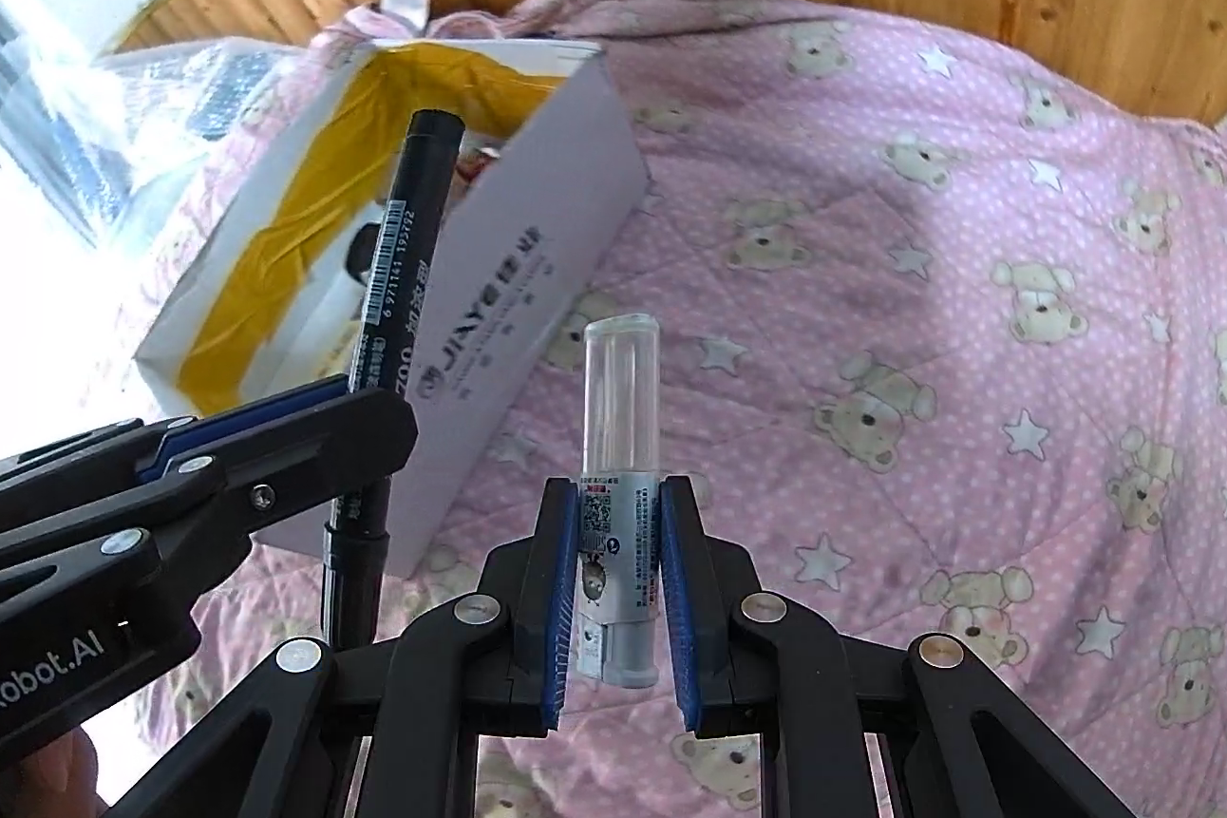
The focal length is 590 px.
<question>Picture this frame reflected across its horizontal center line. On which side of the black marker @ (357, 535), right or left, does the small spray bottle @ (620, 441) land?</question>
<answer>right</answer>
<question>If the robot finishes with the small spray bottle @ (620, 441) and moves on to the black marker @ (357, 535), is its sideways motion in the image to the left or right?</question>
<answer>left</answer>
